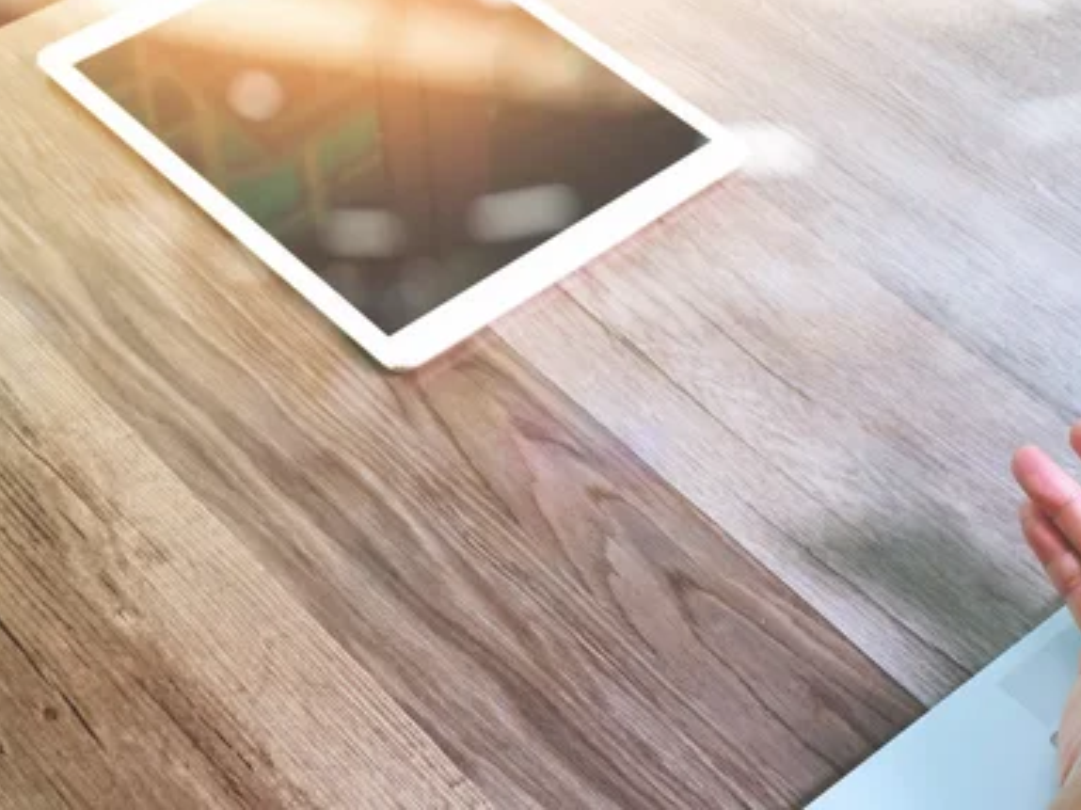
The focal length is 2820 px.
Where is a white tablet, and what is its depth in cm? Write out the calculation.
Position in the image: (390, 128)
Edge pixels: (40, 55), (690, 196)
Apparent size = √((690 - 40)² + (196 - 55)²) = 665 px
Physical size ≈ 33.3 cm
Depth = focal length · physical size / apparent size = 2820 · 33.3 / 665 = 141.2 cm
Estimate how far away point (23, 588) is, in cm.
125.1
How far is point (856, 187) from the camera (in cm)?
144.2
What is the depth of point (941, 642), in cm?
126.4
